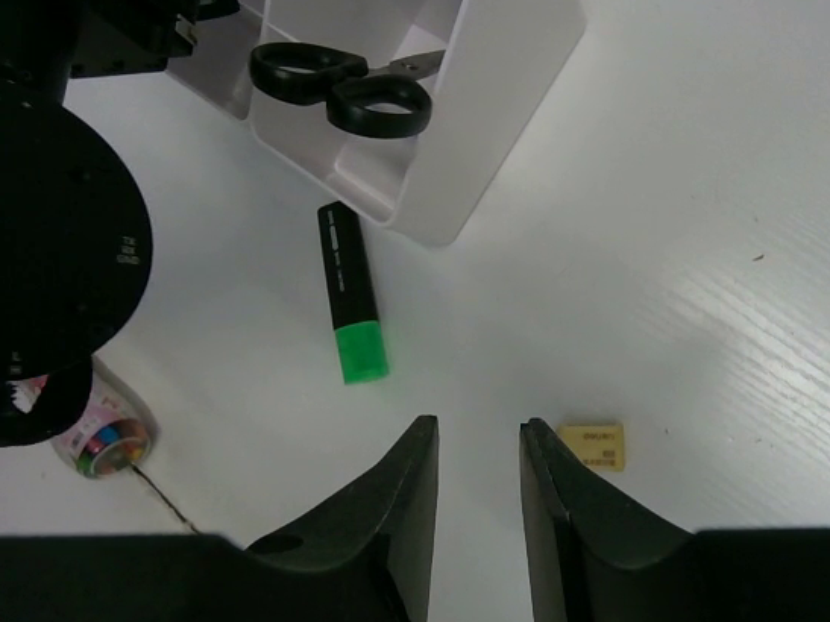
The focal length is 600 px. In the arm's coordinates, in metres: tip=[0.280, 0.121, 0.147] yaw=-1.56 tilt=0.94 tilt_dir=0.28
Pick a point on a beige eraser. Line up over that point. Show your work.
Beige eraser: pixel (597, 445)
Where the gripper would land: (592, 398)
Offset right in the picture ≈ 0.005 m
Offset up in the picture ≈ -0.022 m
Picture right, in the arm's axes = (cos(yaw), sin(yaw)) = (cos(-1.56), sin(-1.56)) = (0.011, -1.000)
Picture up, in the arm's axes = (-sin(yaw), cos(yaw)) = (1.000, 0.011)
Move = offset right · picture right + offset up · picture up = 0.005 · (0.011, -1.000) + (-0.022) · (1.000, 0.011) = (-0.022, -0.005) m
Target = tip + move = (0.280, 0.121) + (-0.022, -0.005) = (0.258, 0.116) m
Distance to move = √((-0.022)² + (-0.005)²) = 0.023 m
Lined up before moving (within 0.02 m)? 0.023 ≥ 0.02, so no
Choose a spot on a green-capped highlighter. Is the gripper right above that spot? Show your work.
Green-capped highlighter: pixel (361, 349)
Where the gripper would land: (592, 398)
Offset right in the picture ≈ -0.124 m
Offset up in the picture ≈ 0.026 m
Picture right, in the arm's axes = (cos(yaw), sin(yaw)) = (cos(-1.56), sin(-1.56)) = (0.011, -1.000)
Picture up, in the arm's axes = (-sin(yaw), cos(yaw)) = (1.000, 0.011)
Move = offset right · picture right + offset up · picture up = -0.124 · (0.011, -1.000) + 0.026 · (1.000, 0.011) = (0.025, 0.124) m
Target = tip + move = (0.280, 0.121) + (0.025, 0.124) = (0.305, 0.245) m
Distance to move = √(0.025² + 0.124²) = 0.126 m
Lined up (within 0.02 m)? 0.126 ≥ 0.02, so no
